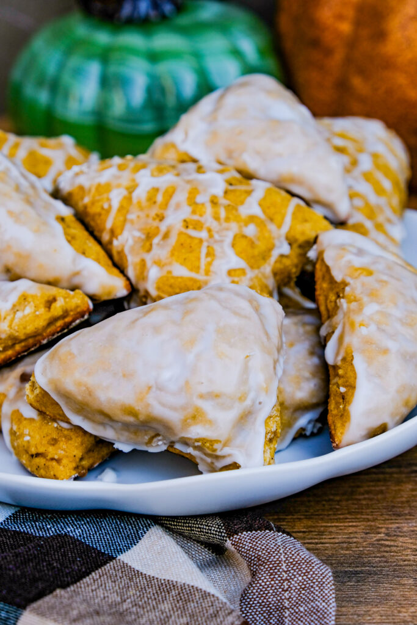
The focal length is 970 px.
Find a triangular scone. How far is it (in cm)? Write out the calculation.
Position in the image: (192, 225)
Edge pixels: (58, 193), (310, 248)
Size in the image = sqrt((310 - 58)^2 + (248 - 193)^2) = 258 px
True size ≈ 10.0 cm
Depth = focal length * true size / size in the image = 970 * 10.0 / 258 = 37.6 cm
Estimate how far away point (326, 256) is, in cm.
36.6
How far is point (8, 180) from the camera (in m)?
0.366
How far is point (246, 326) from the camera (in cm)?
32.4
